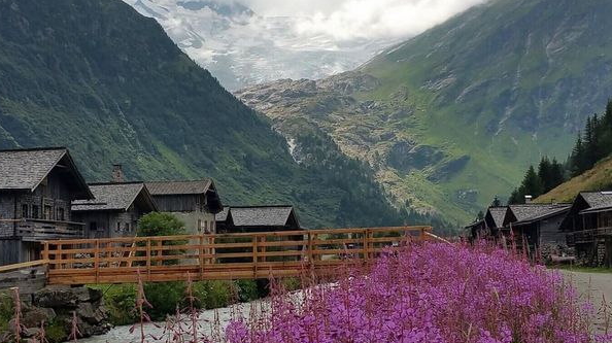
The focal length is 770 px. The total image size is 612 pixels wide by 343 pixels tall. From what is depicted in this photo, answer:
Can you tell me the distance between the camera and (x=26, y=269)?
3443cm

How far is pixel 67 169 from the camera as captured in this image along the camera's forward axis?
5227 cm

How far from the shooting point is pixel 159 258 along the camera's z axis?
28.9m

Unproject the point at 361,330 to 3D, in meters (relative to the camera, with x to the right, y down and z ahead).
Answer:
(0.45, 1.29, 6.30)

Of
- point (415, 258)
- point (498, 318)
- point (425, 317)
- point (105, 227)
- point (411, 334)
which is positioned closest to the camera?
point (411, 334)

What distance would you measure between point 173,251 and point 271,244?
831 inches

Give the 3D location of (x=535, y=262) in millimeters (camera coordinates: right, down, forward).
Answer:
(4321, 1714, 14819)

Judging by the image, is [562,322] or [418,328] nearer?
[418,328]

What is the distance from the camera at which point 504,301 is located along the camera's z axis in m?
10.9

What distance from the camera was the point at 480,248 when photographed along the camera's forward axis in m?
15.9

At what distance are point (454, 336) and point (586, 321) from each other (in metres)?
4.48

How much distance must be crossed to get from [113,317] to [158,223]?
15.4 metres

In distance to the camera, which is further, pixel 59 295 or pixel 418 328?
pixel 59 295

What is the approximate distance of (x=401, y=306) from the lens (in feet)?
23.8

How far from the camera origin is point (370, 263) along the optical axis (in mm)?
15869

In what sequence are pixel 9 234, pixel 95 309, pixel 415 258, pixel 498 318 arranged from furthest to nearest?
pixel 9 234 → pixel 95 309 → pixel 415 258 → pixel 498 318

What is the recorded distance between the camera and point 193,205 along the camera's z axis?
7445cm

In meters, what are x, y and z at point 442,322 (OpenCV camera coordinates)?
(1.31, 1.46, 7.51)

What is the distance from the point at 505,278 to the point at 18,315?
29.4 feet

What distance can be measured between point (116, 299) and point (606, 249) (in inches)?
1908

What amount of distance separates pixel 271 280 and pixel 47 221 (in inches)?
1736

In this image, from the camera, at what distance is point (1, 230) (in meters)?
47.0

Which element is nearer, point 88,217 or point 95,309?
point 95,309
